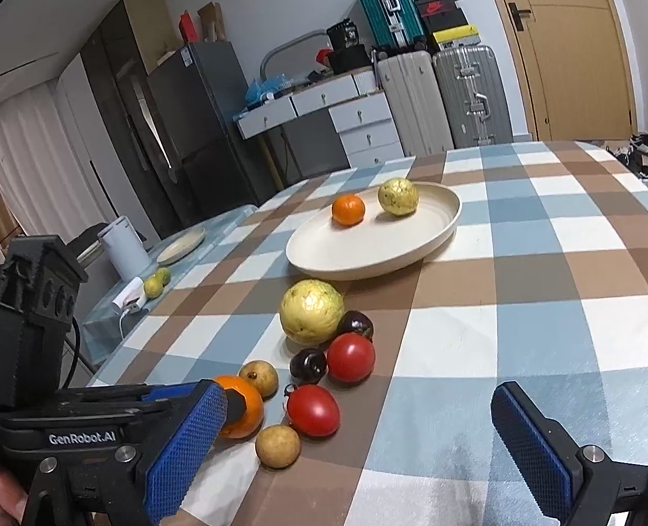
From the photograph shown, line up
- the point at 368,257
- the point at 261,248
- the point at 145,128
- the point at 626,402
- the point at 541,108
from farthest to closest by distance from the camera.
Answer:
1. the point at 145,128
2. the point at 541,108
3. the point at 261,248
4. the point at 368,257
5. the point at 626,402

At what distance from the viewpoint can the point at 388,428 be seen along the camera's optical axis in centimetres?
16.1

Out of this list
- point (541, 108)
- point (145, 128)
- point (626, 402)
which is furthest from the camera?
point (145, 128)

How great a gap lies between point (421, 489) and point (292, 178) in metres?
2.601

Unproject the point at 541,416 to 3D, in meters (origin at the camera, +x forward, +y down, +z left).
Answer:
(0.073, 0.045, -0.065)

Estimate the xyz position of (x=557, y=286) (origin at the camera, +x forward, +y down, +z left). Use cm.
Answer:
(19.6, 1.4, -17.5)

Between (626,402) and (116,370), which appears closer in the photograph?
(626,402)

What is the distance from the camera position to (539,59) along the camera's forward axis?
153.6 centimetres

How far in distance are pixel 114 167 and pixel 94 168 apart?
38.7 centimetres

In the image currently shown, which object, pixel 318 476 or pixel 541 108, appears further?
pixel 541 108

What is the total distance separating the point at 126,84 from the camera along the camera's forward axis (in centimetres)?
215.2

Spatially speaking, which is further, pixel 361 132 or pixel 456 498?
pixel 361 132

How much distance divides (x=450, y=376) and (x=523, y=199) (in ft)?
0.864

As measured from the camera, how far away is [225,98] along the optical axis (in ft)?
6.780

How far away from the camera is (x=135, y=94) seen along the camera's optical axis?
7.203ft

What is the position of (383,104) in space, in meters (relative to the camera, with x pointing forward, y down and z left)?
(1.691, -0.926, -0.320)

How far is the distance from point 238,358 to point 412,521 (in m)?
0.201

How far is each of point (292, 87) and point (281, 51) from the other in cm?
45.9

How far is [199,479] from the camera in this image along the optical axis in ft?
0.557

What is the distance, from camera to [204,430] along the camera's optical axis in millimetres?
90

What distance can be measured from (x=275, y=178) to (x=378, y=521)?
2481 mm

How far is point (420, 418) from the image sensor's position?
159mm

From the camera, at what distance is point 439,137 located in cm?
168.5
